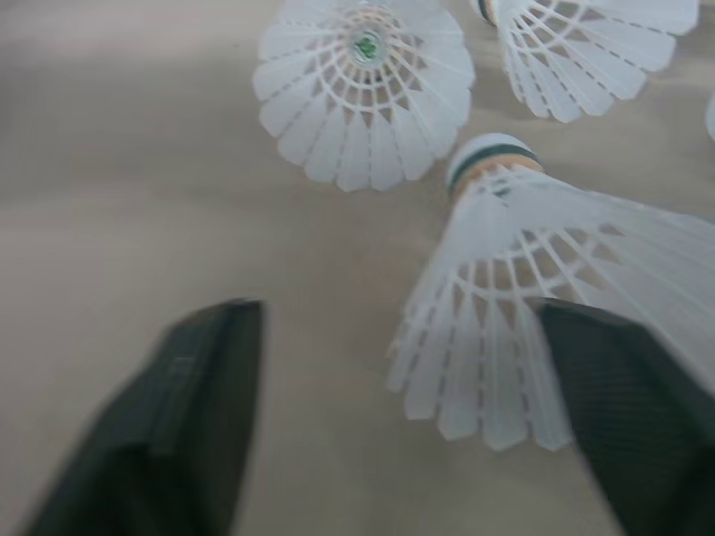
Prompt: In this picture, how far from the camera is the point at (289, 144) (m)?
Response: 0.144 m, roughly.

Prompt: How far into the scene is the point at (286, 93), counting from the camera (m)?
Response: It's roughly 0.150 m from the lens.

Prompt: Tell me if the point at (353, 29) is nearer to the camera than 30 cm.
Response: yes

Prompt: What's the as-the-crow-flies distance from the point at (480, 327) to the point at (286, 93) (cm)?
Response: 10.3 cm

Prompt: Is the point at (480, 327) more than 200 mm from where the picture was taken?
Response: no

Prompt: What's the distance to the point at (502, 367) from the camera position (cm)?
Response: That's 9.5 cm.

